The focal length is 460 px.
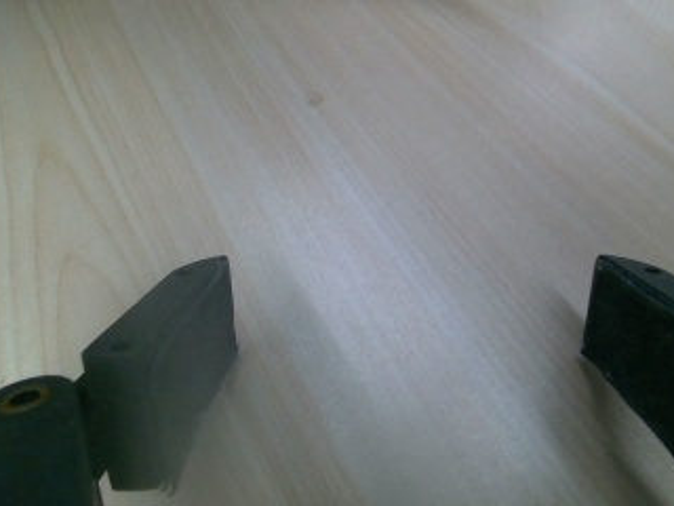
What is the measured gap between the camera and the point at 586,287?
0.107m

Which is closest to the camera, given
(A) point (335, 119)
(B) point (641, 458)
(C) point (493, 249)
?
(B) point (641, 458)

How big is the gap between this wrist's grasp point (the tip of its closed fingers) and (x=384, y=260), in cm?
0.7

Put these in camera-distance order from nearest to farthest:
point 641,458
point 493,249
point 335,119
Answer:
point 641,458, point 493,249, point 335,119

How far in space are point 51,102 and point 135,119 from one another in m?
0.031

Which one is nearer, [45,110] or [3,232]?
[3,232]

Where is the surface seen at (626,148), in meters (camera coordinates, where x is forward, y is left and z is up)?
(0.126, -0.084, 0.030)

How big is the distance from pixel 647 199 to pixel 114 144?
0.154 meters

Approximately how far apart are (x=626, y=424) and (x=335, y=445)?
6.1cm

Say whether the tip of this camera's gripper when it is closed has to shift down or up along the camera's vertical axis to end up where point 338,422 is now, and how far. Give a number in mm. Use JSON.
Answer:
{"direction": "down", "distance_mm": 29}

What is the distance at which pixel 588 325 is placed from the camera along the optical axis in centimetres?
9.3

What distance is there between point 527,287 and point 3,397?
10.1cm

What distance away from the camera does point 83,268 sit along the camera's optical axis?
0.396ft

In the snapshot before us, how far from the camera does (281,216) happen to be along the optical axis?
12.4 cm

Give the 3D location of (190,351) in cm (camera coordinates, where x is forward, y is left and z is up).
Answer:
(7.3, 2.3, -1.5)

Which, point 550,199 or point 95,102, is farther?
point 95,102

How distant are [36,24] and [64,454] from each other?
0.607ft

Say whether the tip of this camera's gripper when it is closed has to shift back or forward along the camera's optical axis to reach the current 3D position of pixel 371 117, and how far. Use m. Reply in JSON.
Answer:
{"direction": "forward", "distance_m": 0.028}

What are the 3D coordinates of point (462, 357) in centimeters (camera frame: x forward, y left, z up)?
(10.1, -2.8, -2.3)

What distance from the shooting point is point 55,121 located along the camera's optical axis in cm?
14.9

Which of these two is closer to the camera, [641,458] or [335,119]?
[641,458]

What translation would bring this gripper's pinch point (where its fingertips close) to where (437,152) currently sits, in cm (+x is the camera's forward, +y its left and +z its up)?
(1.9, -1.3, 3.5)

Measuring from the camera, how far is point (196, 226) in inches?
4.90

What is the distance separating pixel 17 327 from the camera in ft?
0.373

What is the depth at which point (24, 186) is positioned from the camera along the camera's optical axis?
0.136 meters

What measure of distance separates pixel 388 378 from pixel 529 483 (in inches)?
1.37

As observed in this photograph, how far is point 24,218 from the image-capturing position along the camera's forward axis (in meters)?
0.130
